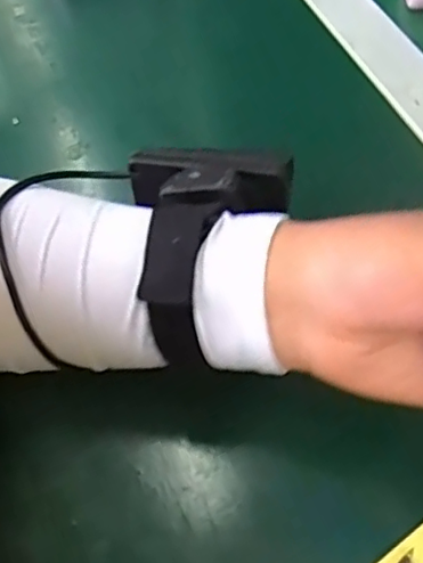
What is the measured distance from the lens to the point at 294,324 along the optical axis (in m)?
0.25

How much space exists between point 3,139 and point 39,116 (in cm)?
2.9

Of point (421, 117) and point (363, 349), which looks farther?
point (421, 117)

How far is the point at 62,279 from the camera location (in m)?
0.28

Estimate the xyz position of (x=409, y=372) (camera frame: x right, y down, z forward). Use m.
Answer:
(0.073, 0.033, 0.256)

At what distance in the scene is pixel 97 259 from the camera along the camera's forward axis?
28.0cm

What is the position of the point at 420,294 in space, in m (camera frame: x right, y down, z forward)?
(0.066, 0.004, 0.220)

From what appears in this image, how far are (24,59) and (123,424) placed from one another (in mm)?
283

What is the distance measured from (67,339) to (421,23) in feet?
1.16

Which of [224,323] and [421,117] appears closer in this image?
[224,323]

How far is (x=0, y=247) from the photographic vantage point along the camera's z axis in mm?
291

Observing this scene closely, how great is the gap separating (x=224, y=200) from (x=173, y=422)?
10.8 cm

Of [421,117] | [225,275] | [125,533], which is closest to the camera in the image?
[225,275]

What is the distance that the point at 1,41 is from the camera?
497mm

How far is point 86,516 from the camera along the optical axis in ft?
0.98

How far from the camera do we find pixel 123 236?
0.29 meters

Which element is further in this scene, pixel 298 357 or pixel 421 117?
pixel 421 117

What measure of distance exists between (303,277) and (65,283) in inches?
3.75

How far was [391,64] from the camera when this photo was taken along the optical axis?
0.44 metres

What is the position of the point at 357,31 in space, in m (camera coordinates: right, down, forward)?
(0.097, -0.166, 0.460)

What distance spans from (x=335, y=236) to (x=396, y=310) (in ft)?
0.12

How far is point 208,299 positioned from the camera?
10.17 inches

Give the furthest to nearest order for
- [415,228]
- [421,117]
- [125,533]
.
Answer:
[421,117], [125,533], [415,228]
